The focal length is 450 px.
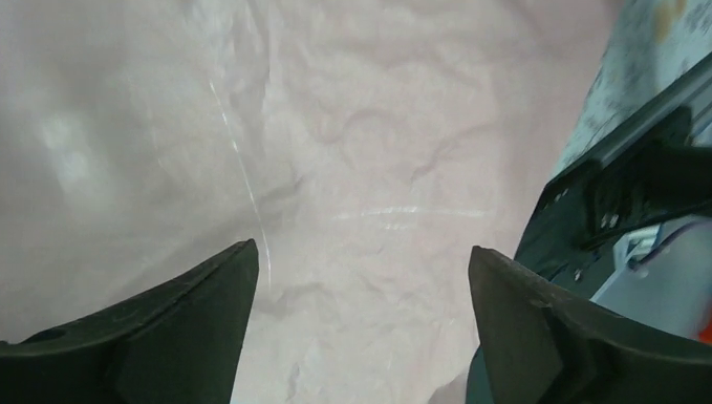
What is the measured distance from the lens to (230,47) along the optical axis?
17.7 centimetres

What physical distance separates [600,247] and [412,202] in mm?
228

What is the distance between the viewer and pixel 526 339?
0.098m

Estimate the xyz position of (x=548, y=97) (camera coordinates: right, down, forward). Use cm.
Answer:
(13.4, -7.3, 30.8)

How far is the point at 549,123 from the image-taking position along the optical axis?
314 millimetres

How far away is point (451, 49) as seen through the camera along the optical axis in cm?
24.5

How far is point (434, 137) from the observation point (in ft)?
0.819

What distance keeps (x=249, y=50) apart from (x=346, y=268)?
0.372 ft

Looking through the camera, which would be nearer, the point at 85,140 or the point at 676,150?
the point at 85,140

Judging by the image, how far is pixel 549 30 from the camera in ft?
0.971

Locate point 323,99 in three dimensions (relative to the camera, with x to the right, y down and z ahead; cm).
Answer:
(-1.5, -4.7, 20.5)

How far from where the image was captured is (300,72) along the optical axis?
0.643 ft

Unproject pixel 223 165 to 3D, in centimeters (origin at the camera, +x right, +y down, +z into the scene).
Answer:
(-5.3, -1.5, 18.4)

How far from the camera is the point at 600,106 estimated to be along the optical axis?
0.355 metres

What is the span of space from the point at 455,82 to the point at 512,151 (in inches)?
2.84

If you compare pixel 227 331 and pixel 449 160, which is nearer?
pixel 227 331

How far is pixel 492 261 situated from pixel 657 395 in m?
0.074

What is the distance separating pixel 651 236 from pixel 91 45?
19.53 inches

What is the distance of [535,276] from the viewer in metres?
0.111

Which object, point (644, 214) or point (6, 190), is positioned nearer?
point (6, 190)

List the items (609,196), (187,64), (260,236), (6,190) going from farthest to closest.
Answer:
(609,196) > (260,236) > (187,64) > (6,190)

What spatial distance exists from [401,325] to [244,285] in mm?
144

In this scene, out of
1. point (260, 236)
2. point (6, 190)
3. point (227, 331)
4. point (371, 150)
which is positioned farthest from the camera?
point (371, 150)
